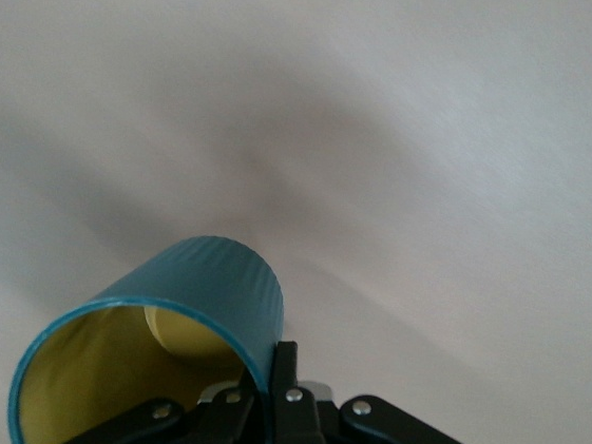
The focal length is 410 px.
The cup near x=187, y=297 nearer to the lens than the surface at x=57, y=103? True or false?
true
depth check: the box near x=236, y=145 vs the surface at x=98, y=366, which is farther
no box in view
